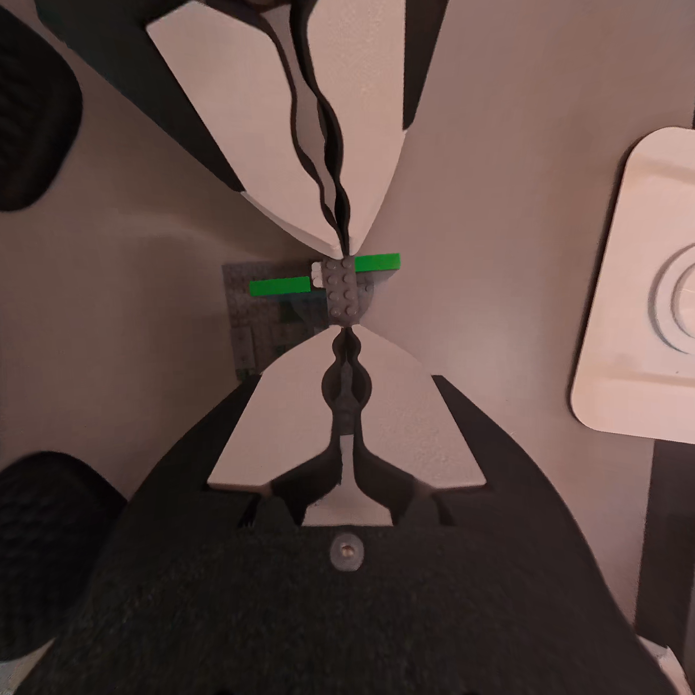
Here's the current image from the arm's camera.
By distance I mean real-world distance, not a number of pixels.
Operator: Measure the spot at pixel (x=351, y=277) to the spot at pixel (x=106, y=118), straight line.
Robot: About 229 millimetres.
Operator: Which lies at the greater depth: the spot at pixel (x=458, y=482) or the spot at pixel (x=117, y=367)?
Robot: The spot at pixel (x=117, y=367) is the farther one.
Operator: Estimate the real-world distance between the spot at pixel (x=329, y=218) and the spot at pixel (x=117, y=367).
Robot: The distance is about 223 millimetres.
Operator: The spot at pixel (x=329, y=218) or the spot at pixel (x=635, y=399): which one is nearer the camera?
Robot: Going with the spot at pixel (x=329, y=218).
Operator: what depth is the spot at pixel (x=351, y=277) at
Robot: I'd estimate 147 millimetres.
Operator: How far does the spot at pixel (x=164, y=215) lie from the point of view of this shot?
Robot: I'd estimate 220 millimetres.
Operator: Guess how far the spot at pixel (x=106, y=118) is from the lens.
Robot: 212 millimetres.
